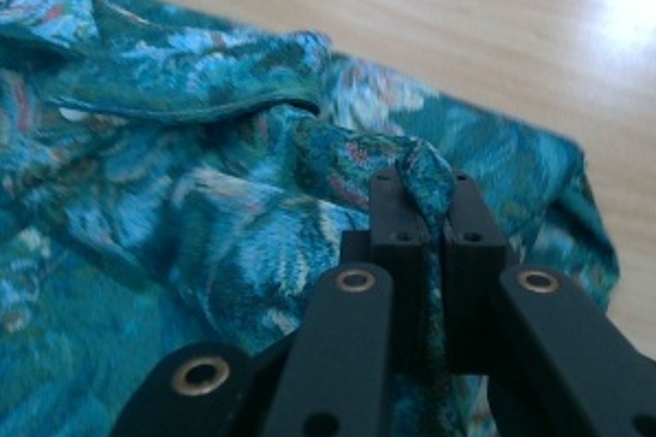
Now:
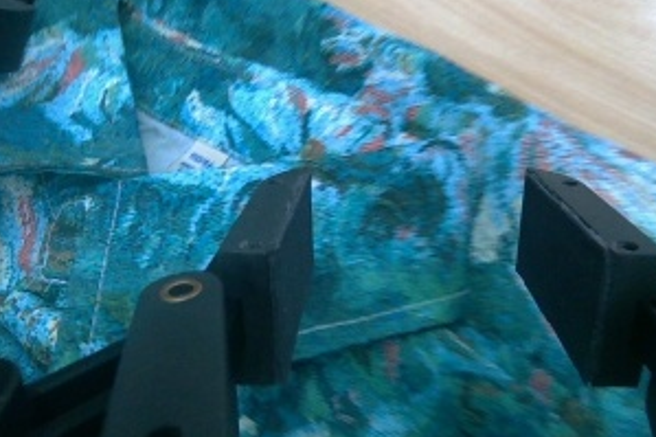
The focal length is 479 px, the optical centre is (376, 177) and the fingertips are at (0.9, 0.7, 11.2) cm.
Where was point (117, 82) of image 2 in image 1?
[87, 24]
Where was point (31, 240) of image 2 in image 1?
[26, 111]
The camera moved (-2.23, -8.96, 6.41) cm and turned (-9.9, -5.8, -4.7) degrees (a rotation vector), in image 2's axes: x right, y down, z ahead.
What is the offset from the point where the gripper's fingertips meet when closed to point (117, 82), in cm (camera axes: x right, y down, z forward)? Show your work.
In image 1: (87, 24)
Lens distortion: small
Without the rotation = (87, 24) rotated by (9.9, 5.8, 4.7) degrees = (148, -85)
Parallax in y = -85 − 82 = -167 px
Pixels from centre = -85 − 177 = -262 px
Depth = (focal length × move down − pixels from centre × move ahead) / parallax = (479 × (-8.96) − (-262) × 6.41) / (-167) = (-4291.84 − (-1679.42)) / (-167) = -2612.42 / (-167) = 15.6 cm
Right of the camera = (x − centre x) × depth / focal length = (117 − 376) × 15.6 / 479 = -8.4 cm
Down from the camera = (y − centre y) × depth / focal length = (82 − 177) × 15.6 / 479 = -3.1 cm
From the fingertips = (right, down, depth) − fingertips = (-8.4, -3.1, 15.6) − (0.9, 0.7, 11.2) = (-9.3, -3.8, 4.4) cm
Between the fingers? no
